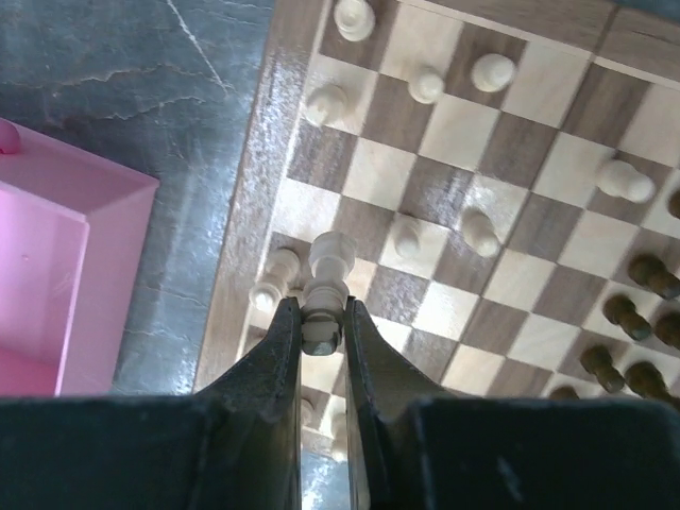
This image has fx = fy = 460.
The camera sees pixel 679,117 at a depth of 21 cm.
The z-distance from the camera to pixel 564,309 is 25 cm.
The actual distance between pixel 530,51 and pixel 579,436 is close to 21 cm.
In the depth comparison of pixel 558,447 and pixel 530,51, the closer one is pixel 558,447.
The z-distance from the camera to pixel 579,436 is 3 cm.
